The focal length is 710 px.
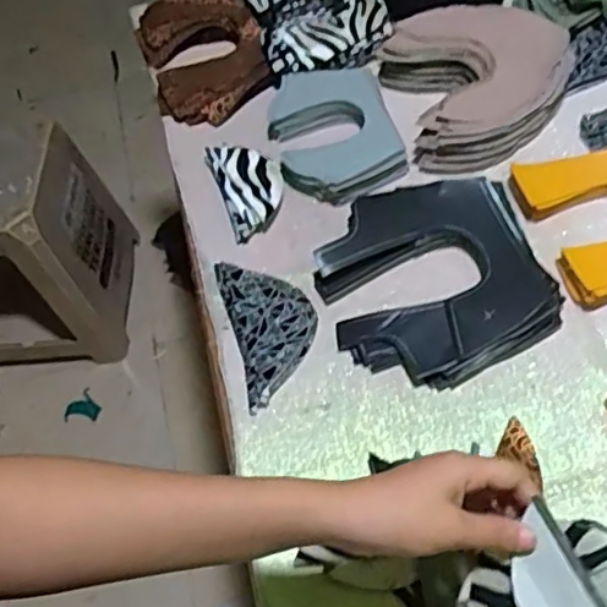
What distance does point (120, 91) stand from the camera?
1.776 metres

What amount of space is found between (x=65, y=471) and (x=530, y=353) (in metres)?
0.381

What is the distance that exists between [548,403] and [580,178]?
23.0 cm

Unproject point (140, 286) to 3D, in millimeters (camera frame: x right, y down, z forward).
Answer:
(-332, -35, 1524)

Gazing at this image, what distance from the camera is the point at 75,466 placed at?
1.295ft

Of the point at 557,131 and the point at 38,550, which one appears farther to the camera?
the point at 557,131

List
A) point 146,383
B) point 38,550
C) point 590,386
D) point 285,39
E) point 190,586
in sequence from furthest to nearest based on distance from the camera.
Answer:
point 146,383 → point 190,586 → point 285,39 → point 590,386 → point 38,550

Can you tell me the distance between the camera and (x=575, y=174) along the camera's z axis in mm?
665

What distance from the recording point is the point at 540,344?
596mm

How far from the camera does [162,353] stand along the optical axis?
4.798 ft

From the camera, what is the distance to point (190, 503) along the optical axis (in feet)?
1.276

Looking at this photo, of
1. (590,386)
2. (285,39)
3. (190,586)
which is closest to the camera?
(590,386)

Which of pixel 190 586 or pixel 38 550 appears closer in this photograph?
pixel 38 550

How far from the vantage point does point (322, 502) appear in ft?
1.284

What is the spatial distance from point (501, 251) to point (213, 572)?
0.522 m

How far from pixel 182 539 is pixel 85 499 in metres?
0.054

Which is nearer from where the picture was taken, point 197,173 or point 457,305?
point 457,305

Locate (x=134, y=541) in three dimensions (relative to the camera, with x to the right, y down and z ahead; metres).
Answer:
(-0.086, 0.123, 0.383)

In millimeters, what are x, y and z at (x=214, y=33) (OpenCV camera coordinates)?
(-97, -306, 820)

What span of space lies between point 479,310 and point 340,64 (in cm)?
33.4

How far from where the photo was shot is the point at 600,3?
731 millimetres

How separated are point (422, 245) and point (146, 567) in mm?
375

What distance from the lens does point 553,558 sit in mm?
400
